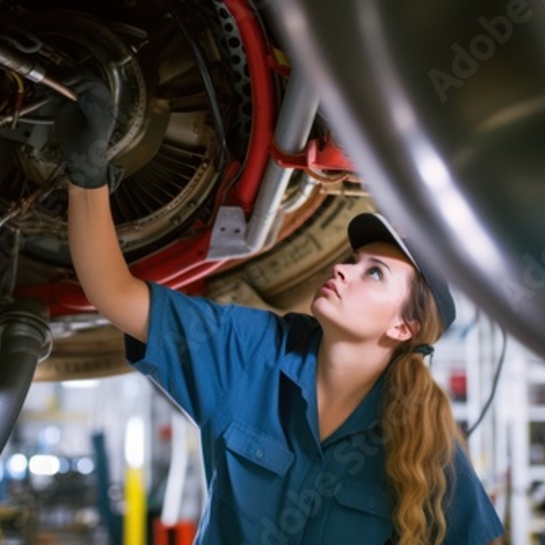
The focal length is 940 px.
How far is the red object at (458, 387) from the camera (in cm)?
742.2
